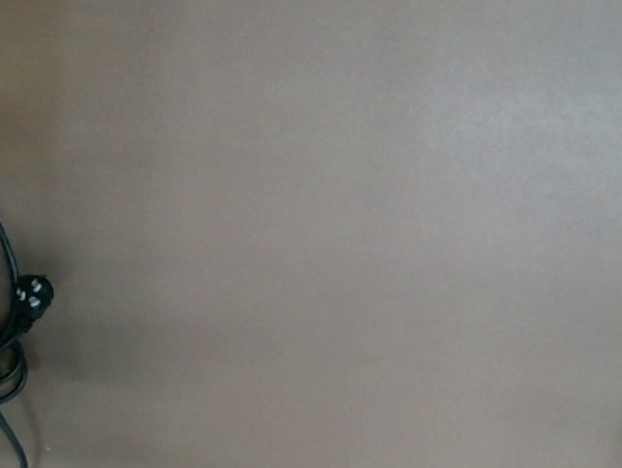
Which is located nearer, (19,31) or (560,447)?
(19,31)

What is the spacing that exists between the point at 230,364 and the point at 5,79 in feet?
1.079

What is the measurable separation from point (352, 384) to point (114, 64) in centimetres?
36.6

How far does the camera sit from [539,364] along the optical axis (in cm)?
61.8

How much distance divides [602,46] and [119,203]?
1.473 feet

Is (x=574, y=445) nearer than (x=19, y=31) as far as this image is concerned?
No

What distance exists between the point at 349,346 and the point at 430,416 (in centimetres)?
10.7

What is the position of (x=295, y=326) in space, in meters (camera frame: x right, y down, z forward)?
(-0.014, 0.088, 0.613)

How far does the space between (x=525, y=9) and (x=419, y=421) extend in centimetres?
38.4

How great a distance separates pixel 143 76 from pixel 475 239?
13.11 inches

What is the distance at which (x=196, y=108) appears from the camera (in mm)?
593

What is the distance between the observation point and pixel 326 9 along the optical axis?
58.7 centimetres

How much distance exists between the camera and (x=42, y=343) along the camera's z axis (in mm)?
617

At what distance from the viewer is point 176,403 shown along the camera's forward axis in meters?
0.620

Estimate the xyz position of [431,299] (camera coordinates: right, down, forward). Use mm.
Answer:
(113, 62, 610)

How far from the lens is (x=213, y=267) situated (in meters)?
0.607

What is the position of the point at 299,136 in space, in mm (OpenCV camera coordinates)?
(-11, -86, 597)

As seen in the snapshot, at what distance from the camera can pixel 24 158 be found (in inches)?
23.44

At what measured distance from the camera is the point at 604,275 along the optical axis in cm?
61.0

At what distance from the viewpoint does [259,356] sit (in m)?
0.616
